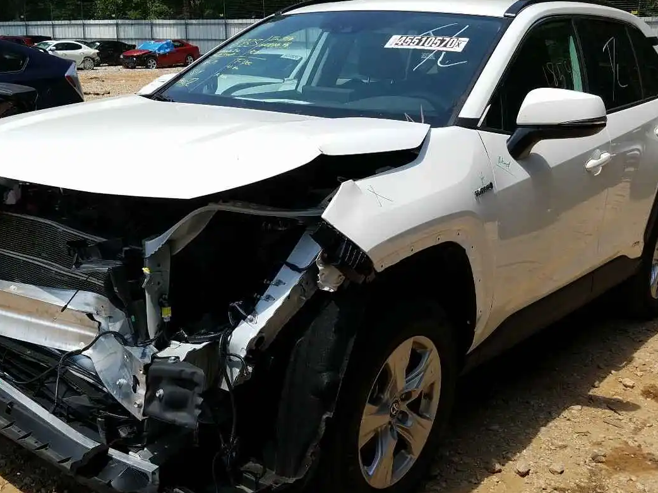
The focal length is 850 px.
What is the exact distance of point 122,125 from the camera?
326 centimetres

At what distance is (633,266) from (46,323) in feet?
11.4

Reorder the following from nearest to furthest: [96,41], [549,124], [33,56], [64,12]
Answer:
[549,124], [33,56], [96,41], [64,12]

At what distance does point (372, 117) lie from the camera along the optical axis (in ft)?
11.5

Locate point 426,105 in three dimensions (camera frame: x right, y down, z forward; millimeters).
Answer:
(402, -587, 3570)

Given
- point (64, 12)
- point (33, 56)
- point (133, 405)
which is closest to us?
point (133, 405)

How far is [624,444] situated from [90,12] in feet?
186

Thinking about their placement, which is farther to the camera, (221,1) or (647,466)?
(221,1)

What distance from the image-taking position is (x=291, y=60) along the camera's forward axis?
4207mm

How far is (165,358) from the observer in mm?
2556

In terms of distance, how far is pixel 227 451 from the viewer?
2.65 metres

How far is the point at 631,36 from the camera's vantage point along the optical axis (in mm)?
5115

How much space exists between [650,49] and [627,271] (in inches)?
55.1

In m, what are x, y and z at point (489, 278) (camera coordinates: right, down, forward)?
(0.64, 0.13, 3.48)

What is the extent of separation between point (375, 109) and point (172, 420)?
169cm

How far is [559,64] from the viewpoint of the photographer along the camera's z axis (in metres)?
4.21

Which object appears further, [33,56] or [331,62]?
[33,56]

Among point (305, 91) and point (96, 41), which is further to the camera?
point (96, 41)

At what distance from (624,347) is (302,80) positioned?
8.86 feet

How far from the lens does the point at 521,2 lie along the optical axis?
13.6 feet

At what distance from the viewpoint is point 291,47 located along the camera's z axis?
430cm

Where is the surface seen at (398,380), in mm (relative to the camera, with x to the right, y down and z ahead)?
(251, 487, 3114)

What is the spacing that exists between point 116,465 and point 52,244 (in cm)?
89
